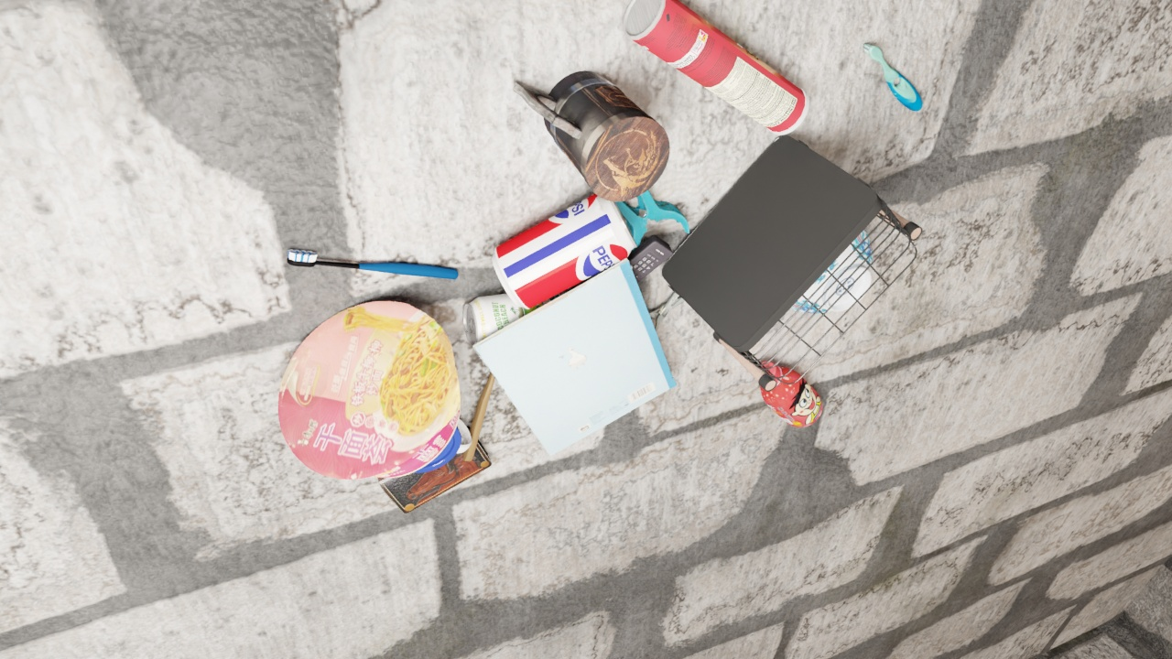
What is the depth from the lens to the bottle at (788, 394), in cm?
116.5
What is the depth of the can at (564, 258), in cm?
83.4
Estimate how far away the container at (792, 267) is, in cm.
91.8
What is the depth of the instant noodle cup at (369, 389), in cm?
81.7
